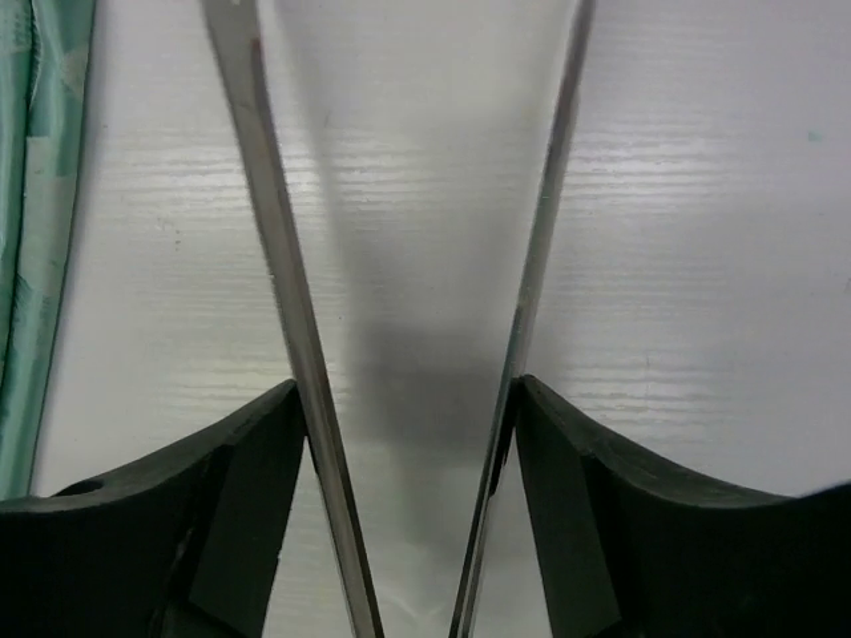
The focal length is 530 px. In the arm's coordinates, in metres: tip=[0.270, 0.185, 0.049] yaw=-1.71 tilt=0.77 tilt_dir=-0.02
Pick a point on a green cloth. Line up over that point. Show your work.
Green cloth: at (45, 33)
Where the gripper would land: (420, 373)
Gap right in the picture: about -0.112 m
Gap up in the picture: about 0.107 m
Picture right, in the arm's axes = (cos(yaw), sin(yaw)) = (cos(-1.71), sin(-1.71)) = (-0.139, -0.990)
Picture up, in the arm's axes = (-sin(yaw), cos(yaw)) = (0.990, -0.139)
Move = gap right * picture right + gap up * picture up = -0.112 * (-0.139, -0.990) + 0.107 * (0.990, -0.139) = (0.121, 0.096) m
Target = tip + move = (0.270, 0.185) + (0.121, 0.096) = (0.391, 0.281) m
Distance to move = sqrt(0.121^2 + 0.096^2) = 0.154 m
Lined up already (within 0.02 m)? 0.154 >= 0.02, so no
